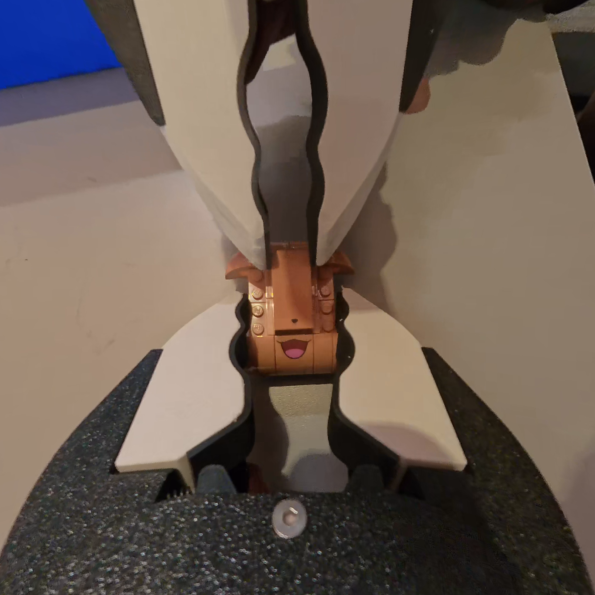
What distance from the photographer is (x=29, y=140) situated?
196mm

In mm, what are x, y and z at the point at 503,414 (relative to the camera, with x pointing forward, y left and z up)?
(142, -98, -57)

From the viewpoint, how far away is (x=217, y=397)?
0.244ft

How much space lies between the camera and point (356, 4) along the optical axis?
0.077 metres

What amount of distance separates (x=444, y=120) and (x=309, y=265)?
0.152 meters

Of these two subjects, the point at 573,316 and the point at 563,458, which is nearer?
the point at 563,458

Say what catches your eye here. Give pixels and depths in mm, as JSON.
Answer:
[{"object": "pale table", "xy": [52, 306], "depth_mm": 160}]

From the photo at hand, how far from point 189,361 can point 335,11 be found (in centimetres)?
9.7

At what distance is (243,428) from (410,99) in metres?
0.100

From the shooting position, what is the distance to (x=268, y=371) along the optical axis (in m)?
0.126

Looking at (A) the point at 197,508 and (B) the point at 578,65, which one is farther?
(B) the point at 578,65

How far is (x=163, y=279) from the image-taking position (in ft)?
0.541

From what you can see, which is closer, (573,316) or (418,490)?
(418,490)

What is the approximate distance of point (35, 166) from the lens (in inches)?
7.44

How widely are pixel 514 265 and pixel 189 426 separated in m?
0.181

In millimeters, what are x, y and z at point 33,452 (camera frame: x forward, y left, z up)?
(136, 127, -75)

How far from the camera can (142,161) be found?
0.624 feet

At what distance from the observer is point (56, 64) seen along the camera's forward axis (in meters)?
0.202
